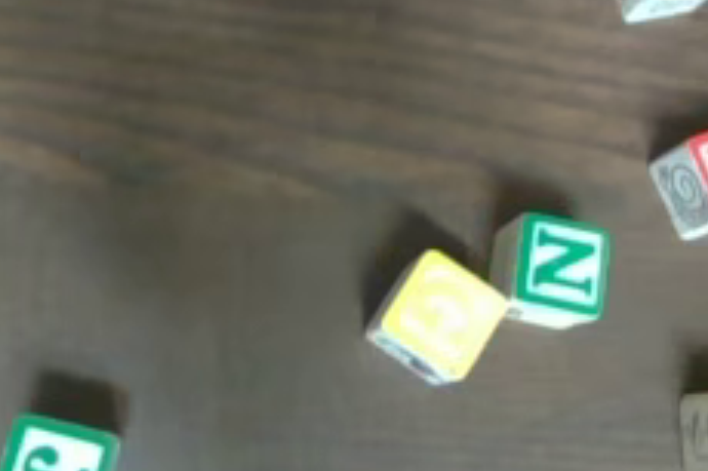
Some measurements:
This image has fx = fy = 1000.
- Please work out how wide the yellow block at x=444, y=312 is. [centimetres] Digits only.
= 3
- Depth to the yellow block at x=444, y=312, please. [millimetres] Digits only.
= 308
